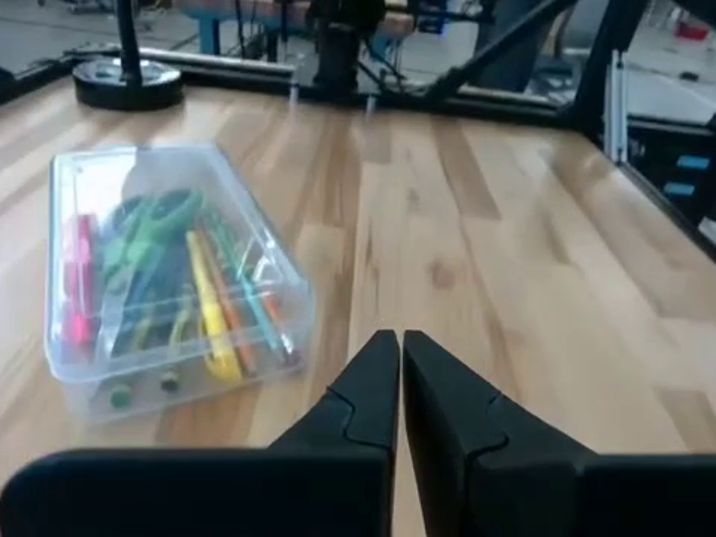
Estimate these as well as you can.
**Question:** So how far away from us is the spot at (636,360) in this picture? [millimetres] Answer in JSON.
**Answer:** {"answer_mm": 304}

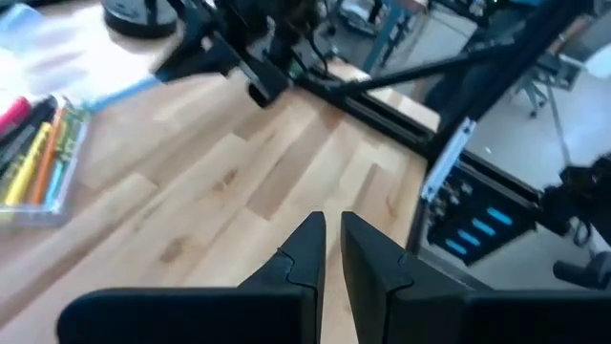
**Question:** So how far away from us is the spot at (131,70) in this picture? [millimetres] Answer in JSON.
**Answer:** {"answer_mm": 503}

